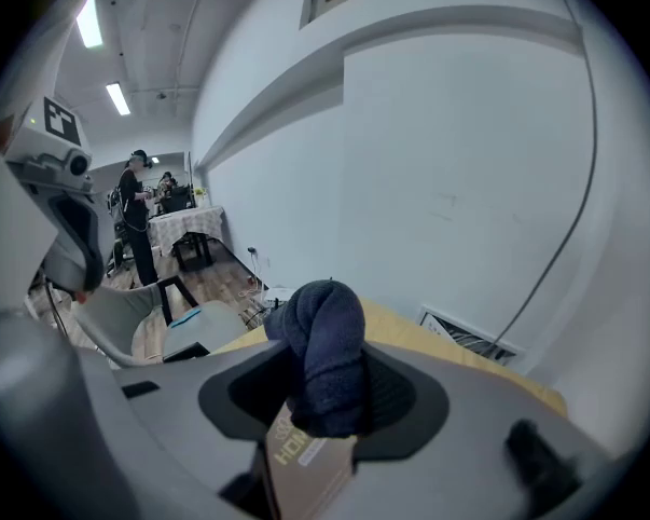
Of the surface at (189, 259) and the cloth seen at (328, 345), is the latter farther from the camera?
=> no
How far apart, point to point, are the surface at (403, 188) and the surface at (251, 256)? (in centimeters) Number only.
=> 152.7
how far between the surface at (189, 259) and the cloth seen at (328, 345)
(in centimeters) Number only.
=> 292.4
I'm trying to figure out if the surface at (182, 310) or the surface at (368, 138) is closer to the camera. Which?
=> surface at (368, 138)
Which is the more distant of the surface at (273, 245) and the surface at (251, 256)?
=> surface at (251, 256)
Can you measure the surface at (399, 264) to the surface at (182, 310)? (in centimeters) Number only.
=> 183.5
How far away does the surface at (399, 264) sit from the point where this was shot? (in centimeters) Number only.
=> 44.5
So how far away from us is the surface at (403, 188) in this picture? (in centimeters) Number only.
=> 37.5
